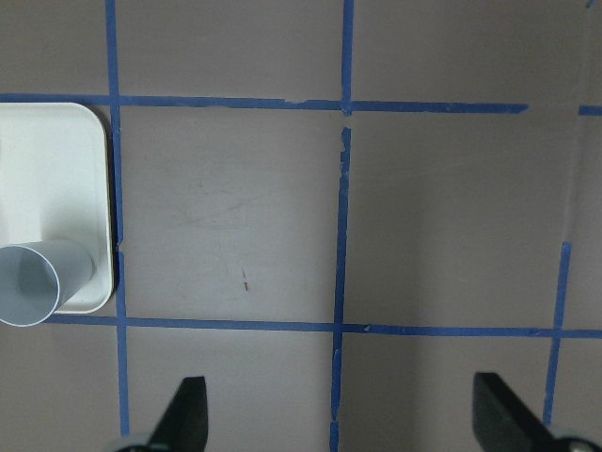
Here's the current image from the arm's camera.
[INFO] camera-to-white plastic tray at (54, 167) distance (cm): 46.0
